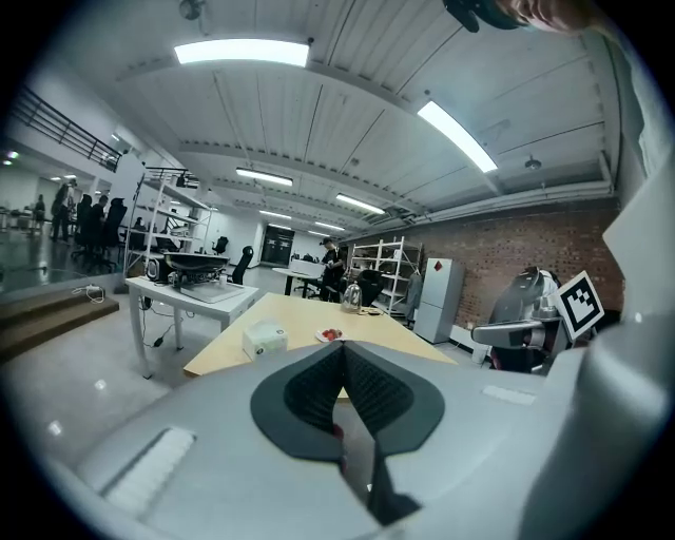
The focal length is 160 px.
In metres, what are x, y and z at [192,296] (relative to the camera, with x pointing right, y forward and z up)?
(-0.814, 0.683, -0.177)

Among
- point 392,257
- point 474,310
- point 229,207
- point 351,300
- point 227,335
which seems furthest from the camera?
point 229,207

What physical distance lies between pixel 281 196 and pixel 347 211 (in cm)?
208.3

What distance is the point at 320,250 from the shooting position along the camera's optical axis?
5673mm

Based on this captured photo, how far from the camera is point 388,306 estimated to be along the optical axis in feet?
13.020

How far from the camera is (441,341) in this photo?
2451 millimetres

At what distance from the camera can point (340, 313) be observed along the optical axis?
1.089 metres

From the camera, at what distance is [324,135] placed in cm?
194.5

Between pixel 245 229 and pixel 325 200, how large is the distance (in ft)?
9.653

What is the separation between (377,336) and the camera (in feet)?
2.602

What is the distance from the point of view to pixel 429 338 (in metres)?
2.434

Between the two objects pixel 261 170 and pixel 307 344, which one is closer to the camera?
pixel 307 344

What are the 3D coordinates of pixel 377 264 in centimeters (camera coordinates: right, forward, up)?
(107.9, 453.0, 2.3)

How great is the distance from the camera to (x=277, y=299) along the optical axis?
1122 mm

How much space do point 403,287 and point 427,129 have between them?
3310 millimetres

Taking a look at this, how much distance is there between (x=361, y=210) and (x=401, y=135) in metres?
3.147

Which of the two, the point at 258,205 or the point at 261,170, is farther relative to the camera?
the point at 258,205
